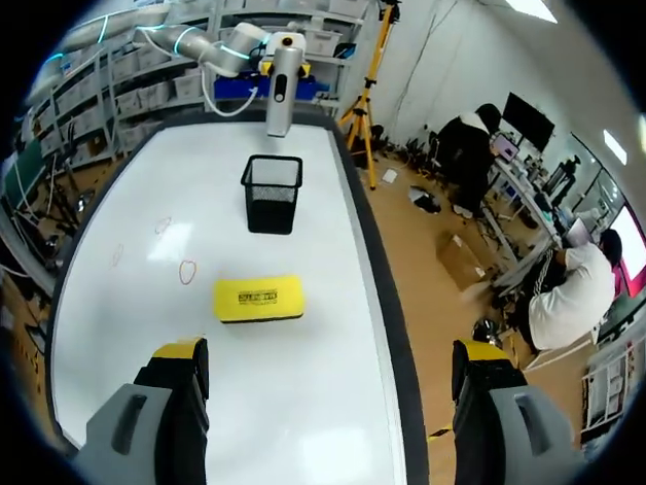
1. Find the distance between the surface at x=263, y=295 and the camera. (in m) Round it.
0.24 m.
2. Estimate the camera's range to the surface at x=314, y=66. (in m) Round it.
1.64 m.
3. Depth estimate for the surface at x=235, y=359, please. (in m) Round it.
0.21 m.
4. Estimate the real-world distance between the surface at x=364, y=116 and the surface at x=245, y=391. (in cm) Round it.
192 cm.
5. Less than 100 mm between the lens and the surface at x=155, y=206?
No.
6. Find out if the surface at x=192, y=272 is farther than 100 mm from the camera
Yes.
